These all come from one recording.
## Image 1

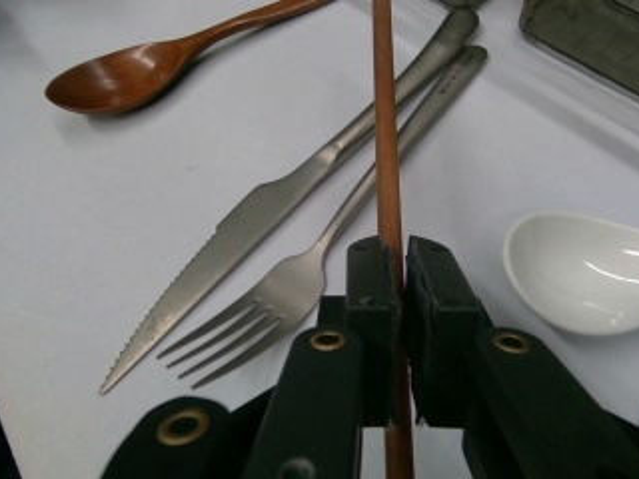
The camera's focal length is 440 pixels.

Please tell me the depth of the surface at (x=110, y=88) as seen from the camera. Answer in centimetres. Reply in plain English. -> Its depth is about 22.4cm.
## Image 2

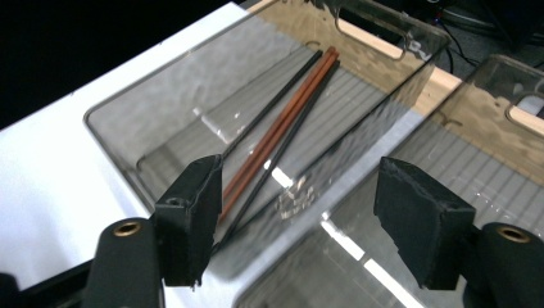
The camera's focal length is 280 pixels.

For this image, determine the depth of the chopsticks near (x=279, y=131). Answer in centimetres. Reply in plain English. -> Around 27.1cm.
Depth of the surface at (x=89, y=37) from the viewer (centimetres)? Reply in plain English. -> Its depth is about 45.3cm.
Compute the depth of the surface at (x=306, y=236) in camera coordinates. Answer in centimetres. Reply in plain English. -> About 15.9cm.
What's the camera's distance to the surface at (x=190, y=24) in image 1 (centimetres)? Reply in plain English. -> Approximately 25.7cm.
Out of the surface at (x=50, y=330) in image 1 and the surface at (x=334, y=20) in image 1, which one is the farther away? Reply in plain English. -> The surface at (x=334, y=20) in image 1, by depth.
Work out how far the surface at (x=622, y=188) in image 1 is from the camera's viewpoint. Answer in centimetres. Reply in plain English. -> 15.7cm, roughly.
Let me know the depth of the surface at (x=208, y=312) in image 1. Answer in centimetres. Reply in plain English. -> I'd estimate 16.4cm.
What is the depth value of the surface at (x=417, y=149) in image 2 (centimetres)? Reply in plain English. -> It's 25.6cm away.
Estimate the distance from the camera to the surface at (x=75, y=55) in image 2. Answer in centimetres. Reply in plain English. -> Roughly 44.4cm.
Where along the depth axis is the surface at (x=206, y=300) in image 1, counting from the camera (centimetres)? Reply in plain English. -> 16.6cm from the camera.
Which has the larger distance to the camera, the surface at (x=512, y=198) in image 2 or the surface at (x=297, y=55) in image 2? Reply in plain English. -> The surface at (x=297, y=55) in image 2 lies farther out.
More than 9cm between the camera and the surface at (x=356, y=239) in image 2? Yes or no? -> yes
